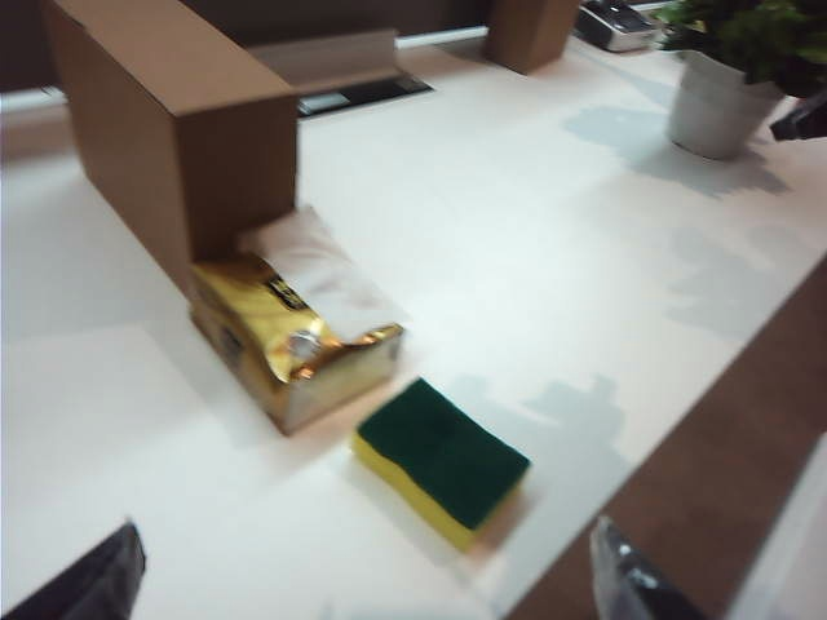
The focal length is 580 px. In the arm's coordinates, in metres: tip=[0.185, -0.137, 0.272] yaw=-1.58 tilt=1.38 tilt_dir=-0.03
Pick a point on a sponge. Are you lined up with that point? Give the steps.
Sponge: at (455, 472)
Going straight down, the gripper lands: below the image
Gap right in the image ≈ 0.055 m
Gap up in the image ≈ 0.175 m
Image right, in the arm's axes = (cos(yaw), sin(yaw)) = (cos(-1.58), sin(-1.58)) = (-0.009, -1.000)
Image up, in the arm's axes = (-sin(yaw), cos(yaw)) = (1.000, -0.009)
Move = gap right × image right + gap up × image up = 0.055 × (-0.009, -1.000) + 0.175 × (1.000, -0.009) = (0.175, -0.057) m
Target = tip + move = (0.185, -0.137) + (0.175, -0.057) = (0.360, -0.194) m
Length of the move = √(0.175² + (-0.057)²) = 0.184 m
Lined up (within 0.02 m)? 0.184 ≥ 0.02, so no
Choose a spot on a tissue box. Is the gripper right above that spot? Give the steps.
Tissue box: at (279, 348)
Going straight down, the gripper lands: below the image
Gap right in the image ≈ -0.067 m
Gap up in the image ≈ 0.231 m
Image right, in the arm's axes = (cos(yaw), sin(yaw)) = (cos(-1.58), sin(-1.58)) = (-0.009, -1.000)
Image up, in the arm's axes = (-sin(yaw), cos(yaw)) = (1.000, -0.009)
Move = gap right × image right + gap up × image up = -0.067 × (-0.009, -1.000) + 0.231 × (1.000, -0.009) = (0.232, 0.065) m
Target = tip + move = (0.185, -0.137) + (0.232, 0.065) = (0.417, -0.072) m
Length of the move = √(0.232² + 0.065²) = 0.241 m
Lined up (within 0.02 m)? 0.241 ≥ 0.02, so no
